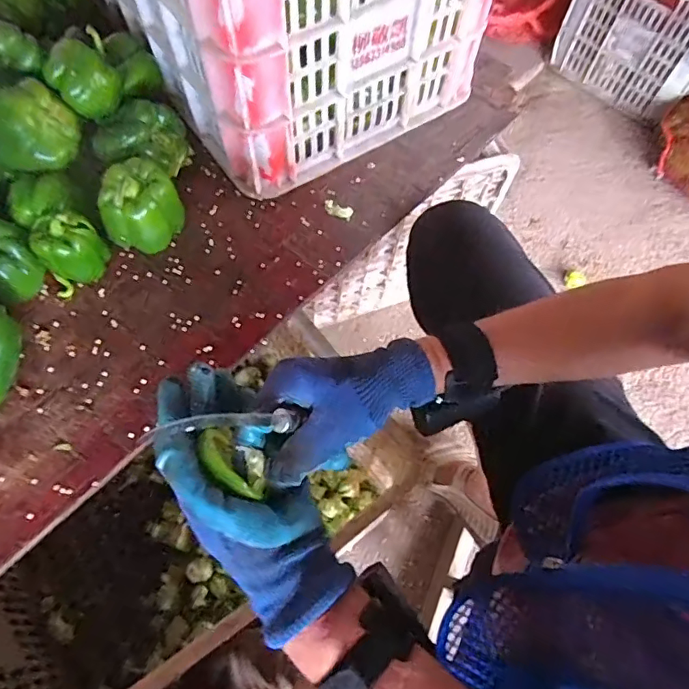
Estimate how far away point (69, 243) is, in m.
0.502
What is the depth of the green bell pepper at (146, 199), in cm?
54.6
